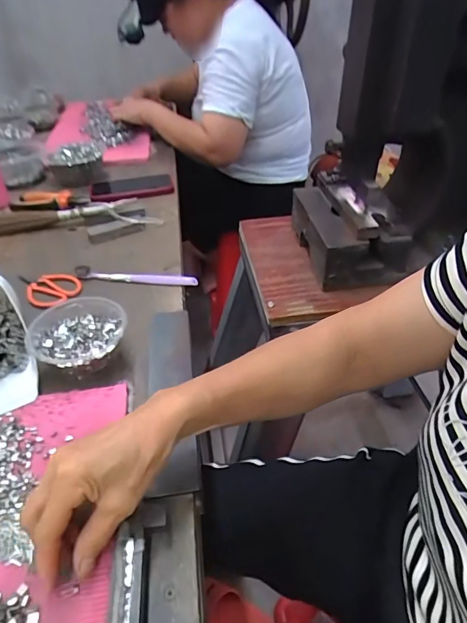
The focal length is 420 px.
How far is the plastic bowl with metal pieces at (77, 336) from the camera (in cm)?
48.6
